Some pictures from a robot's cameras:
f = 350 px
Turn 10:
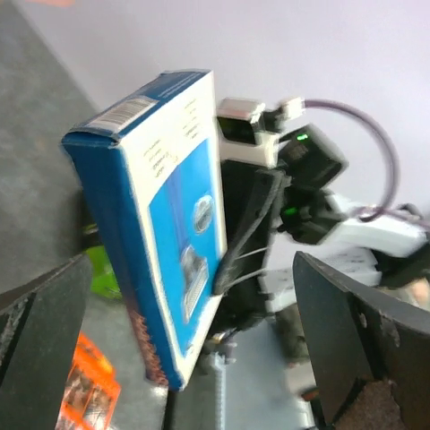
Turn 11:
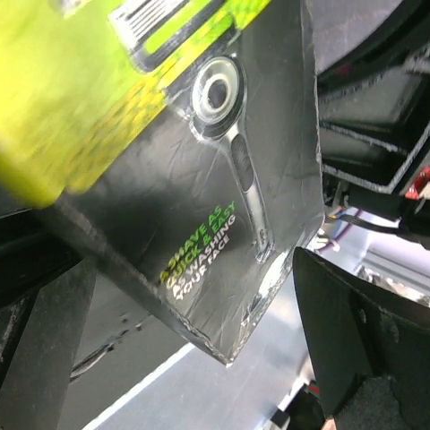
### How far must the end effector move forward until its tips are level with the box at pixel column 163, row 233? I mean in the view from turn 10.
0.038m

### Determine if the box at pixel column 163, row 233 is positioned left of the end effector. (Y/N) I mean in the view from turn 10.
Y

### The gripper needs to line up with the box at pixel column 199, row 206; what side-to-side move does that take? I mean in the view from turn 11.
right 0.003m

